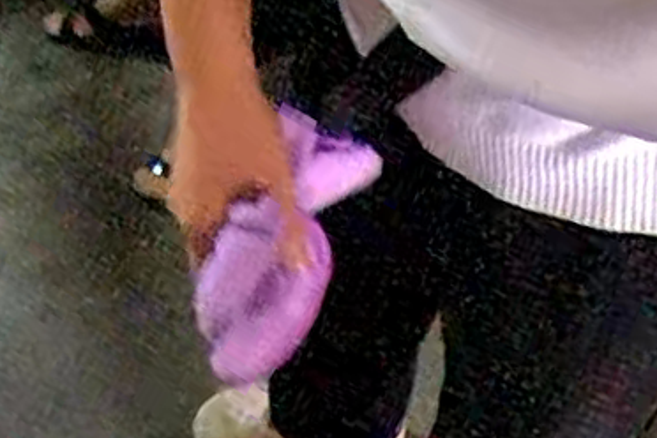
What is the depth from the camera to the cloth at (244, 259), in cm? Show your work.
Edges: (337, 134), (215, 376)
Actual size parallel to the image plane ≈ 14.7 cm
Size in pixels = √((337 - 215)² + (376 - 134)²) = 271 px
Focal length ≈ 1030 px
Distance from the camera = focal length · actual size / size in pixels = 1030 · 14.7 / 271 = 55.9 cm
